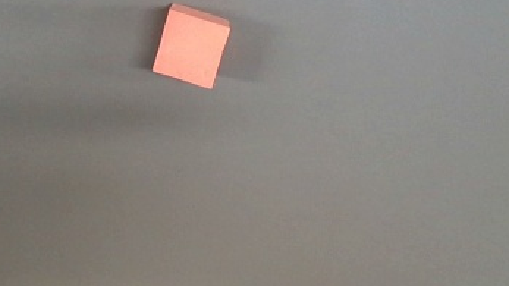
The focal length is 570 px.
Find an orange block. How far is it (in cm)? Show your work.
Position in the image: (192, 46)
Edges: (181, 79), (201, 12)
Span in the image = sqrt((201 - 181)**2 + (79 - 12)**2) = 70 px
Physical span ~ 6.4 cm
Distance from the camera = focal length * physical span / span in the image = 570 * 6.4 / 70 = 52.1 cm
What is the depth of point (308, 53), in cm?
58.7
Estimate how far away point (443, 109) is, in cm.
60.2
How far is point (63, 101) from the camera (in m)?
0.606
